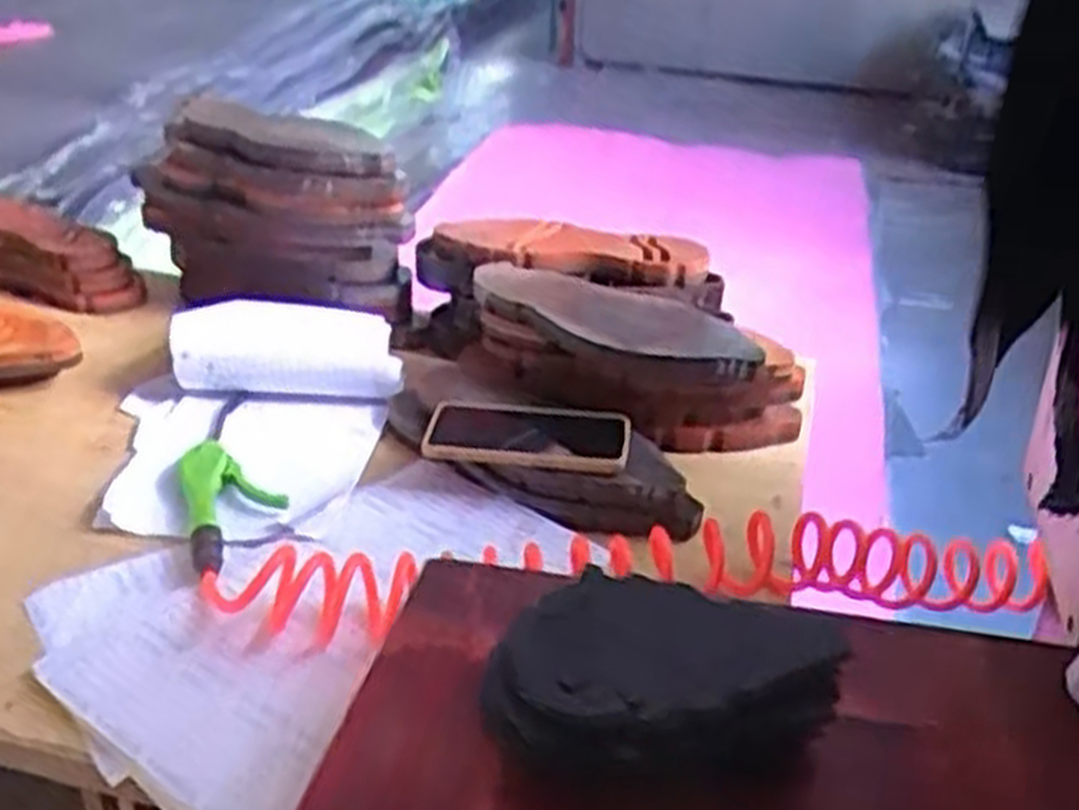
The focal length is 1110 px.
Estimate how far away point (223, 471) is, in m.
0.89
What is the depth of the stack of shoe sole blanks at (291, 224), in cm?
111.2
